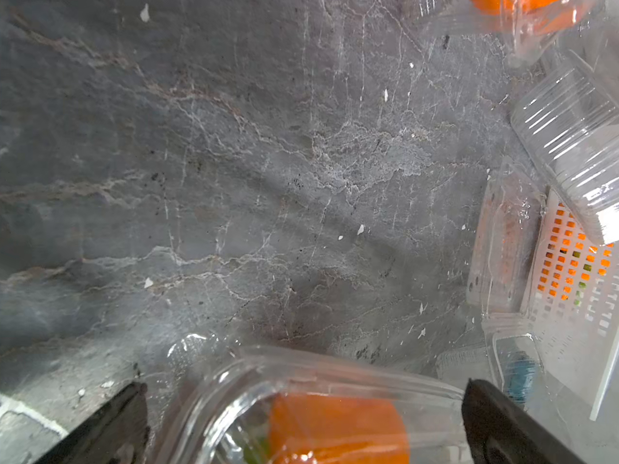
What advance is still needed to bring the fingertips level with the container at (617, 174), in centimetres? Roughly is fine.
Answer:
About 15 centimetres
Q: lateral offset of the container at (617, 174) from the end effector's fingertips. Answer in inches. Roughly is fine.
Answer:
9 inches to the right
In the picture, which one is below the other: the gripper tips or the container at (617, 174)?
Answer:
The gripper tips
